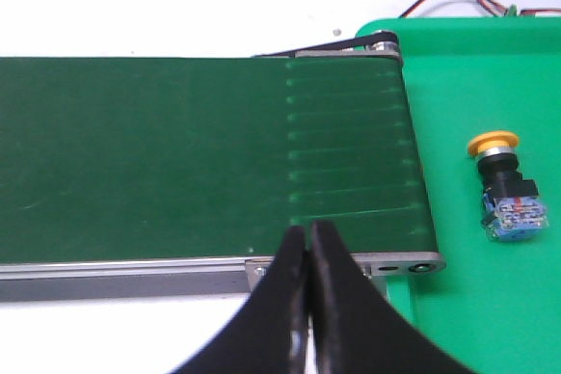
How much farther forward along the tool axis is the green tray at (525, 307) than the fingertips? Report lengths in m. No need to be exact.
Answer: 0.16 meters
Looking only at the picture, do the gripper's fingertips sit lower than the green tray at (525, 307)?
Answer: no
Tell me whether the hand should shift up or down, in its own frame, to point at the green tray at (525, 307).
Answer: down
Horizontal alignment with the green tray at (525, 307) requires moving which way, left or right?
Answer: right
